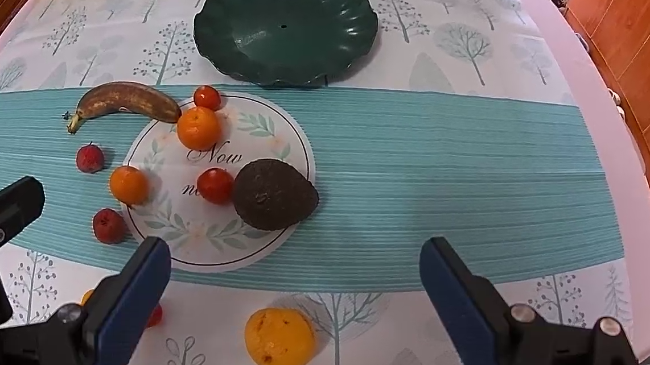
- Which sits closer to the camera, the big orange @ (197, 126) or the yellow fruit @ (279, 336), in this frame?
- The yellow fruit.
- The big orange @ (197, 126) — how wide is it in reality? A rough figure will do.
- 5 centimeters.
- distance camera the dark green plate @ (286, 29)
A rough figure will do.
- 45 centimeters.
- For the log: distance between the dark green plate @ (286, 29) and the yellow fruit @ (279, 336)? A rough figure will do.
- 37 centimeters.
